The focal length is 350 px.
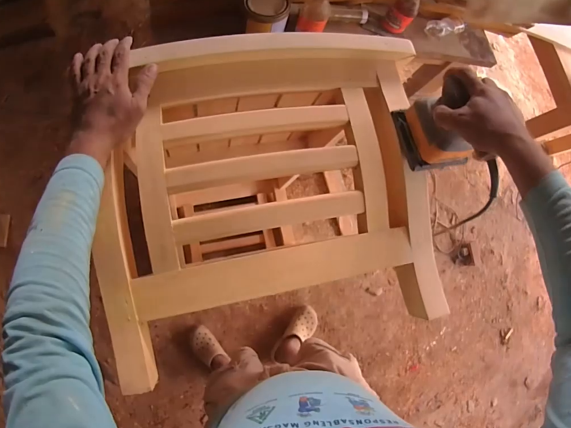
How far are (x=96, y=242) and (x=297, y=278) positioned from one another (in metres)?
0.273

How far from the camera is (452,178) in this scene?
5.413 ft

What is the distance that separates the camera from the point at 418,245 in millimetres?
504

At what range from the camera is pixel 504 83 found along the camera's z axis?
1.786m

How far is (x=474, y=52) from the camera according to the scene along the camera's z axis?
2.959 feet

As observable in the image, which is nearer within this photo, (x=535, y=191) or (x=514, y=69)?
(x=535, y=191)

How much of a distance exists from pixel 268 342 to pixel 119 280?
1130mm

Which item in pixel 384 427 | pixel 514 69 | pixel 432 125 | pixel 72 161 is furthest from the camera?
pixel 514 69

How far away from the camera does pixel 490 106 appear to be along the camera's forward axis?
1.131 ft

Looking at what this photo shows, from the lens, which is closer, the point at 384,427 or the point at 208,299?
the point at 384,427

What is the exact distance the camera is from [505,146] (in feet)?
1.077

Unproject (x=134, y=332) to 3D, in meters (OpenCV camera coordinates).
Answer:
(-0.199, 0.146, 0.401)

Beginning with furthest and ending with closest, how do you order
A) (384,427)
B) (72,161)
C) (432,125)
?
(432,125)
(72,161)
(384,427)

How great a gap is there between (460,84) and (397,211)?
0.221 metres

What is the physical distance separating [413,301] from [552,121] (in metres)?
1.284

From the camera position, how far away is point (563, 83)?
1045 millimetres

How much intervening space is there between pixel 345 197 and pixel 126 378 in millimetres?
384

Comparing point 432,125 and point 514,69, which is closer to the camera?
point 432,125

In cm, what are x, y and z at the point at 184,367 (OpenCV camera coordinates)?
(-43.3, 62.2, 130.7)

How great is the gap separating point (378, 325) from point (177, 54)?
1420mm

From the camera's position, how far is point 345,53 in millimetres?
504

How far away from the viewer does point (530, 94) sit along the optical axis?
1.957m

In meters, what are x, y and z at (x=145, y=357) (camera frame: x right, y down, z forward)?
(-0.186, 0.177, 0.396)
